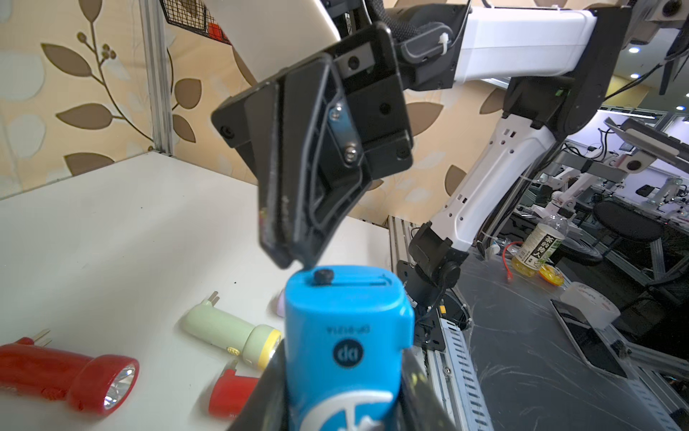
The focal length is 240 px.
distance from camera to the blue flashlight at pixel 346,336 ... 6.9 cm.
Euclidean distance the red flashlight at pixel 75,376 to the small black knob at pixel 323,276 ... 31.6 cm.
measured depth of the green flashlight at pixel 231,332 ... 30.2 cm.
